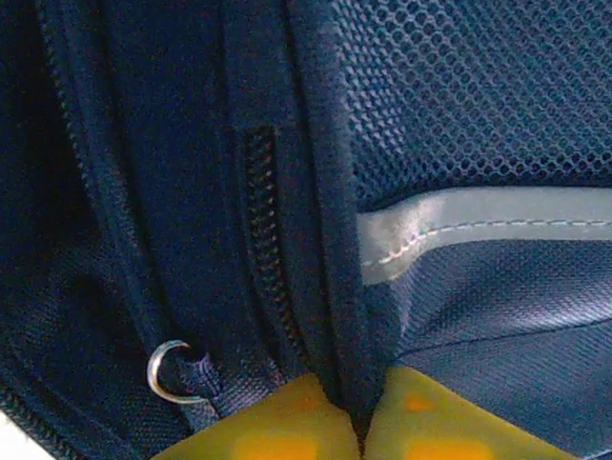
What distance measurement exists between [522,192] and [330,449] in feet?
0.172

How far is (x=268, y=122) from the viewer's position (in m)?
0.075

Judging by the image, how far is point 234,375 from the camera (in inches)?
4.25

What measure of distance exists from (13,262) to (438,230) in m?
0.076

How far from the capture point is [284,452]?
71 mm

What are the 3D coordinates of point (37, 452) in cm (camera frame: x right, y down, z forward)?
(-6.9, 5.7, 15.1)

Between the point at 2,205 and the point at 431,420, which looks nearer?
the point at 431,420

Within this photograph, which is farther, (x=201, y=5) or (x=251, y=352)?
(x=251, y=352)

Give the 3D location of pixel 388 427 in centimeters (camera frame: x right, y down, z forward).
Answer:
(1.1, 2.5, 7.2)

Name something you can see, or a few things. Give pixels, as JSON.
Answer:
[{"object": "small metal ring", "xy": [173, 367]}]

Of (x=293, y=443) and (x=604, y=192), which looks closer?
(x=293, y=443)

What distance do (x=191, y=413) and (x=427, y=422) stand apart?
57 mm

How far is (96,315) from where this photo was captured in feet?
0.359

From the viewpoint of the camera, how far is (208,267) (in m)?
0.098

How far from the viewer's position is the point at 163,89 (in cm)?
8.7

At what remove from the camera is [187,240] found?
97mm

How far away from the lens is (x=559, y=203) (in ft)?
0.304
